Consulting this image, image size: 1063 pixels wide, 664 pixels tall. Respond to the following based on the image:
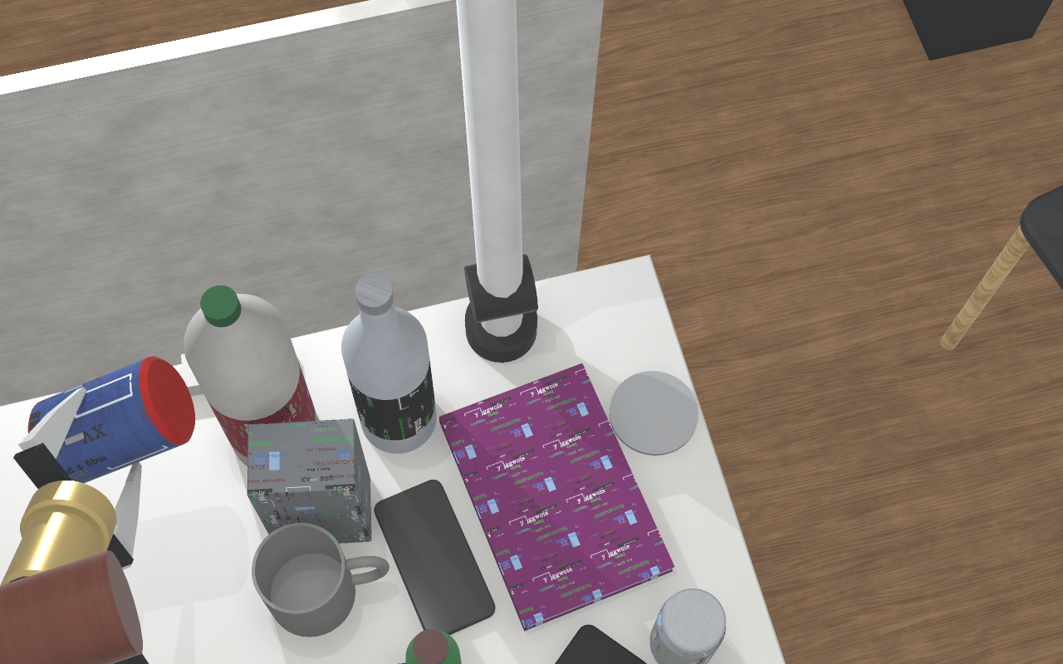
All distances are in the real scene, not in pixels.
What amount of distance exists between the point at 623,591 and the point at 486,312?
11.67 inches

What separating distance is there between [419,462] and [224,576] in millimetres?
216

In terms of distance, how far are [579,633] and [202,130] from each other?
65.5cm

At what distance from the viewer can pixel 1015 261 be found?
87.17 inches

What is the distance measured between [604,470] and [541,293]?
0.682ft

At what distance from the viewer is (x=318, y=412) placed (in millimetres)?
1466

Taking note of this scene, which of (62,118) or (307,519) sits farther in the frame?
(62,118)

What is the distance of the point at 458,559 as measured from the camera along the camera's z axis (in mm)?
1401

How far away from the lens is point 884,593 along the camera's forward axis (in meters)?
2.358

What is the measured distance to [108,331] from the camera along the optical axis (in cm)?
190.6

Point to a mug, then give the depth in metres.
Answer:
(309,578), 1.395 metres

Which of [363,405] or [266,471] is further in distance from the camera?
[363,405]

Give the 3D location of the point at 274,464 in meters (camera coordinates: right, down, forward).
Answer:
(-0.222, 0.114, 1.265)

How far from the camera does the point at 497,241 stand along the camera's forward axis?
4.261ft

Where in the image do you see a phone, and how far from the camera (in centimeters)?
(434,559), 140.0 centimeters

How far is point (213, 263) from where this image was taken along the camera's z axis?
5.956 feet

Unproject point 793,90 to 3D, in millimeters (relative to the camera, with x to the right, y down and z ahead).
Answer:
(488, -450, 2733)

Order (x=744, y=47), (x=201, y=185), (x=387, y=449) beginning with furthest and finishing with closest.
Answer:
(x=744, y=47), (x=201, y=185), (x=387, y=449)

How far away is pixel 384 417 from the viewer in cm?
135.4
